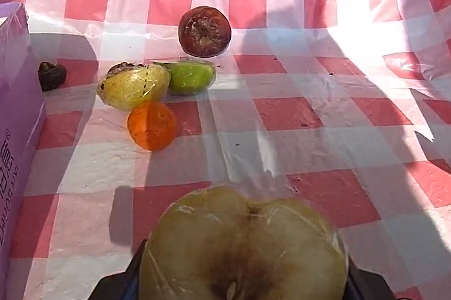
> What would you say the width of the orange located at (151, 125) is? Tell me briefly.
4.0 cm wide.
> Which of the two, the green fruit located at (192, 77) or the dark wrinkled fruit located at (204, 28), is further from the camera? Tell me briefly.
The dark wrinkled fruit, I'd say.
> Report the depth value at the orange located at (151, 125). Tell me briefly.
Somewhere near 23.9 cm.
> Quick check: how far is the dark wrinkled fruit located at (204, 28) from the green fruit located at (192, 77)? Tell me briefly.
Around 9.7 cm.
